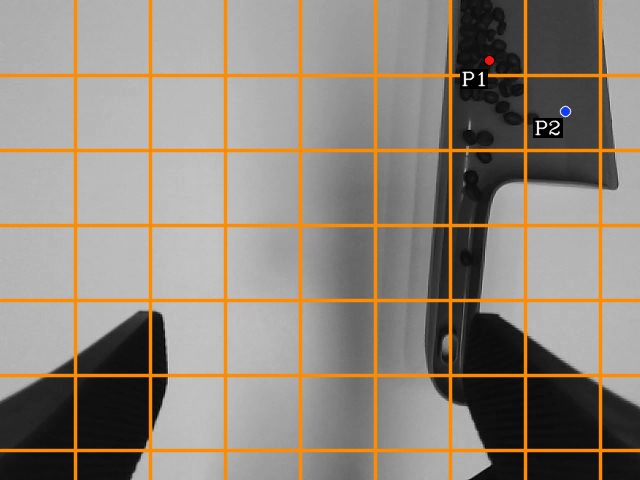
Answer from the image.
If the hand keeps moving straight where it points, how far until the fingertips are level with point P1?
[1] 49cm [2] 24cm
[2]
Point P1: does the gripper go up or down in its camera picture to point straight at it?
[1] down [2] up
[2]
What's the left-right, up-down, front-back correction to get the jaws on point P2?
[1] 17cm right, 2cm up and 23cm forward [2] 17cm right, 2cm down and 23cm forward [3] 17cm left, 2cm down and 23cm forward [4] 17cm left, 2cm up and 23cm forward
[1]
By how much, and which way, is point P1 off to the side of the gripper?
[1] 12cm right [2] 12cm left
[1]
